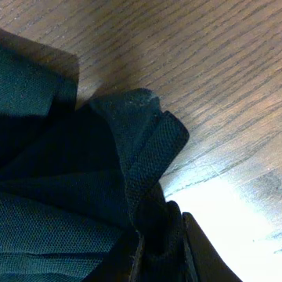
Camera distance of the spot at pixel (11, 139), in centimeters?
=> 16 cm
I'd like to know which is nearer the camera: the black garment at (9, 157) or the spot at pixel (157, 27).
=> the spot at pixel (157, 27)
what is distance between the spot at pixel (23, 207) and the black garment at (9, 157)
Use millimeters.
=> 39 mm
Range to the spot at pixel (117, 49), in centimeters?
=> 14 cm
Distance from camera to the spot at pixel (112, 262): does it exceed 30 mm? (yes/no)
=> yes
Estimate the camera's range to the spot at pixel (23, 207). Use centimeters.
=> 14 cm
